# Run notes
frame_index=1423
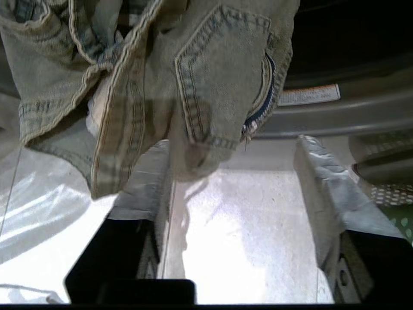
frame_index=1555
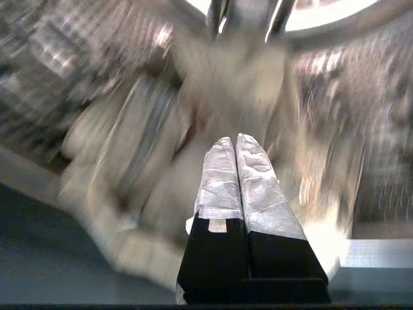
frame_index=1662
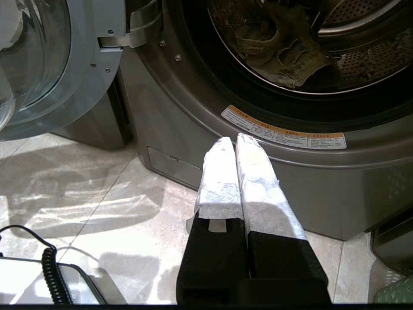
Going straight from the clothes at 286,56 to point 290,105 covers 4.9 in.
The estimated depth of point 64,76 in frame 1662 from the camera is 17.5 in.
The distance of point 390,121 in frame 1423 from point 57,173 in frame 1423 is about 24.4 in.
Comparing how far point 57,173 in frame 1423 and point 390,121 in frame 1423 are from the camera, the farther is point 57,173 in frame 1423.
